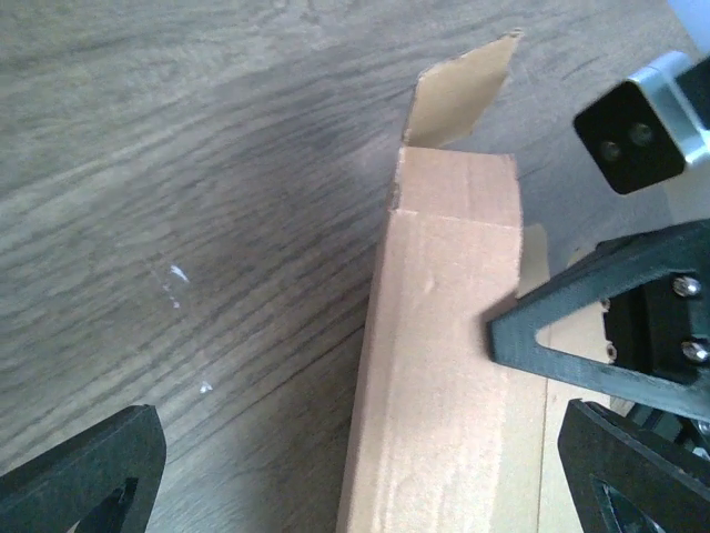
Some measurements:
**Question:** For the fingers to point straight at the box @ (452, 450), how much horizontal and vertical travel is needed? Use centimetres.
**Answer:** right: 3.0 centimetres; down: 4.2 centimetres

**Question:** How much does the wrist need to advance for the fingertips to be even with the box? Use centimetres.
**Answer:** 3.2 centimetres

